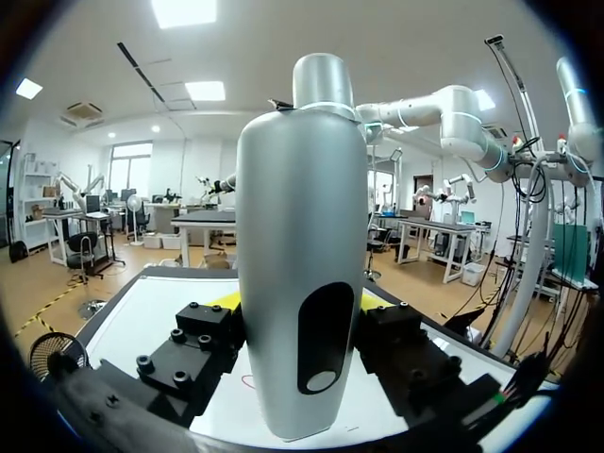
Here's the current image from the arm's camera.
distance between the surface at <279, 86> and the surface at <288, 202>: 313.8 cm
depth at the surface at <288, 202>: 6.7 cm
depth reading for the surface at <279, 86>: 247.4 cm
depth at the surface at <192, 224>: 136.7 cm
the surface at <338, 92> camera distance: 25.1 cm
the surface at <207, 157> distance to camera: 448.2 cm
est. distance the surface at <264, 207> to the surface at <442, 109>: 54.7 cm
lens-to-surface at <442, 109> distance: 35.5 cm
